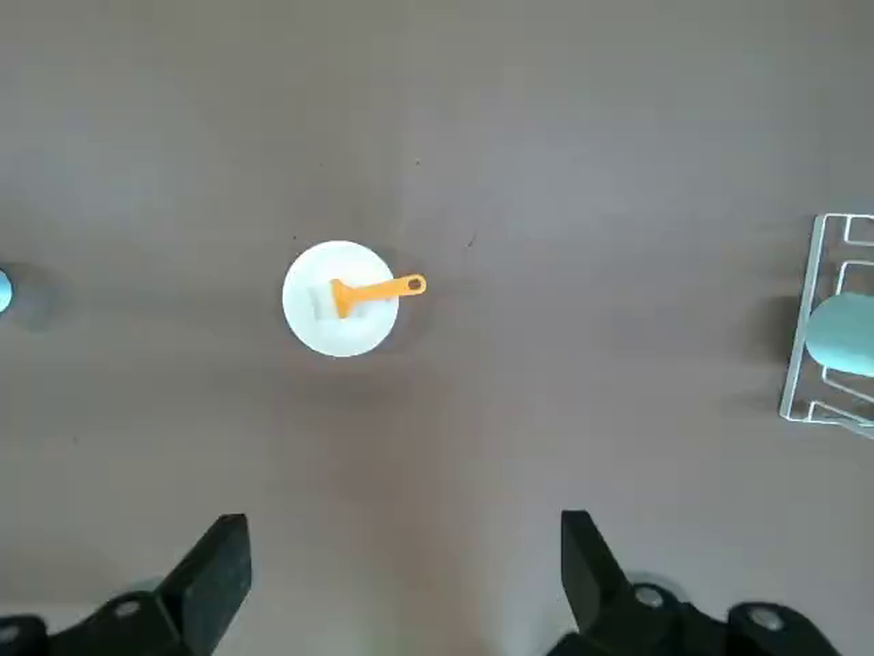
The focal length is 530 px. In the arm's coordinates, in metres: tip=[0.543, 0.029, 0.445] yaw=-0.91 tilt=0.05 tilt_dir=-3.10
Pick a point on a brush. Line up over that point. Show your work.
Brush: pixel (378, 290)
Where the gripper would land: (444, 316)
Gap right in the image ≈ -0.068 m
Gap up in the image ≈ 0.033 m
Image right, in the arm's axes = (cos(yaw), sin(yaw)) = (cos(-0.91), sin(-0.91)) = (0.614, -0.790)
Image up, in the arm's axes = (-sin(yaw), cos(yaw)) = (0.790, 0.614)
Move = gap right * image right + gap up * image up = -0.068 * (0.614, -0.790) + 0.033 * (0.790, 0.614) = (-0.016, 0.074) m
Goal = tip + move = (0.543, 0.029) + (-0.016, 0.074) = (0.527, 0.103) m
Length of the move = sqrt((-0.016)^2 + 0.074^2) = 0.076 m
Lined up before moving (within 0.02 m)? 0.076 >= 0.02, so no
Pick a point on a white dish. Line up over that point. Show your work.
White dish: pixel (328, 332)
Where the gripper would land: (444, 316)
Gap right in the image ≈ -0.125 m
Gap up in the image ≈ -0.014 m
Image right, in the arm's axes = (cos(yaw), sin(yaw)) = (cos(-0.91), sin(-0.91)) = (0.614, -0.790)
Image up, in the arm's axes = (-sin(yaw), cos(yaw)) = (0.790, 0.614)
Move = gap right * image right + gap up * image up = -0.125 * (0.614, -0.790) + (-0.014) * (0.790, 0.614) = (-0.088, 0.090) m
Goal = tip + move = (0.543, 0.029) + (-0.088, 0.090) = (0.455, 0.119) m
Length of the move = sqrt((-0.088)^2 + 0.090^2) = 0.126 m
Lined up before moving (within 0.02 m)? 0.126 >= 0.02, so no
